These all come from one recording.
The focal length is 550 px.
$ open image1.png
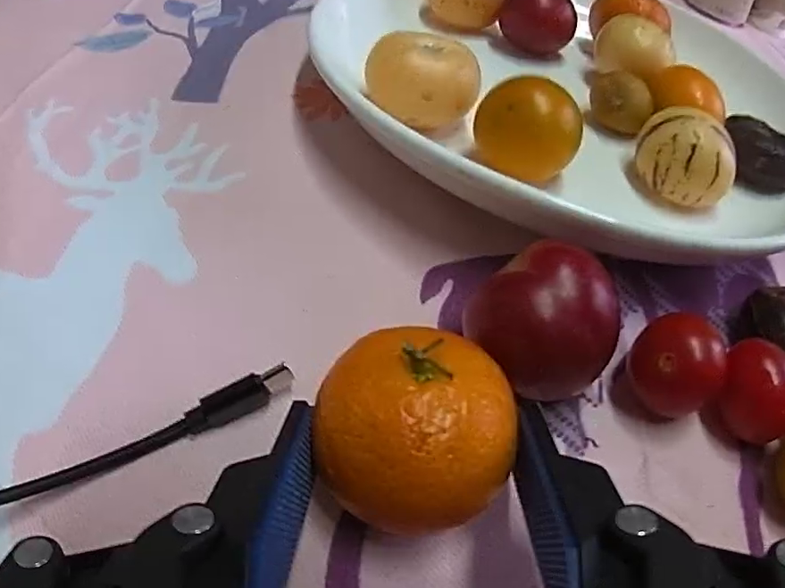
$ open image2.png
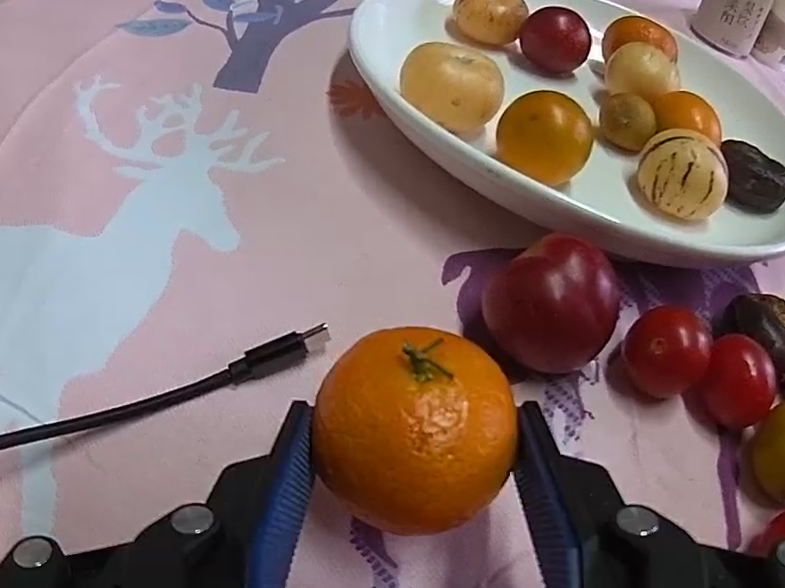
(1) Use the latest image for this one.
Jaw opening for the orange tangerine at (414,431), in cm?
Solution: 4.1 cm
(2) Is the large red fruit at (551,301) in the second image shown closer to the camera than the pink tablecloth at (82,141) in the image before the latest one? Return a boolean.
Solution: true
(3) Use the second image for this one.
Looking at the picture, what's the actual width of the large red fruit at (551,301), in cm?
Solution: 4.0 cm
